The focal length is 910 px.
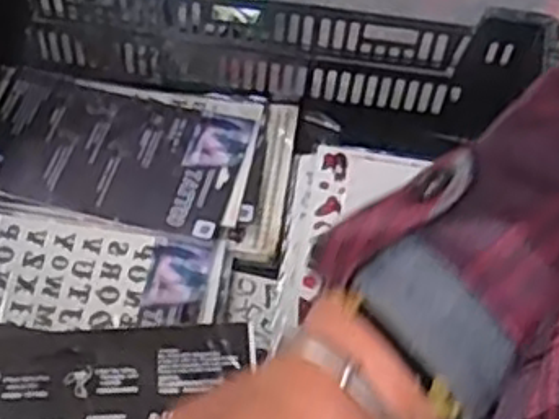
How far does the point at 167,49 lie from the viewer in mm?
969

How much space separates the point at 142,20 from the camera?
947mm

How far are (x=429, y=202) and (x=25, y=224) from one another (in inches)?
24.80

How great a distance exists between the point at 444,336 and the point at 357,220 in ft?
0.183

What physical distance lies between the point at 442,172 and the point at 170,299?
541mm

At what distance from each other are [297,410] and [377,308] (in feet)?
0.146

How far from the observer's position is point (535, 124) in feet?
1.143

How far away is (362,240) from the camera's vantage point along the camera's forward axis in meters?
0.334

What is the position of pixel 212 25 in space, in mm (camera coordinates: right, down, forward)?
(-69, -189, 940)

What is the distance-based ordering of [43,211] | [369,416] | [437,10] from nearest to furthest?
[369,416]
[43,211]
[437,10]

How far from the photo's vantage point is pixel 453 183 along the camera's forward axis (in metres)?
0.335

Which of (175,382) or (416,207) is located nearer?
(416,207)

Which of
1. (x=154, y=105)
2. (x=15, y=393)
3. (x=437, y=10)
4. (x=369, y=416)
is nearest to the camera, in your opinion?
(x=369, y=416)

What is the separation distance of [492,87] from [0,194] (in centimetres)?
51.0

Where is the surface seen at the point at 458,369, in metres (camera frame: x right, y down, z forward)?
(0.061, 0.055, 0.318)

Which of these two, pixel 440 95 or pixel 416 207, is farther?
pixel 440 95

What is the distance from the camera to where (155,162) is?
0.956 m

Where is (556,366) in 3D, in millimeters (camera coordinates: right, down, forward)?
(76, 43, 259)

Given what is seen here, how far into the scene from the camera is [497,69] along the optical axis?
924 mm

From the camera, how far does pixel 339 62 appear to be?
93.4 centimetres

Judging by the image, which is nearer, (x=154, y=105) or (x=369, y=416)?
(x=369, y=416)

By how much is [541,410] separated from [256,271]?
25.33 inches

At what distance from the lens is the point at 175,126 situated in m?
0.986
